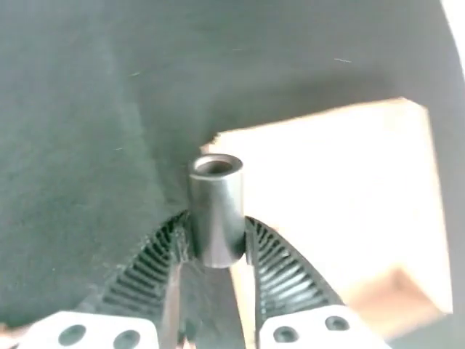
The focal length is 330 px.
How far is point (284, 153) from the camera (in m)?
0.253
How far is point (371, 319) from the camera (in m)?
0.275
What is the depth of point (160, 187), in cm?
22.8
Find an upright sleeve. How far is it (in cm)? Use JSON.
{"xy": [216, 197], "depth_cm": 11.2}
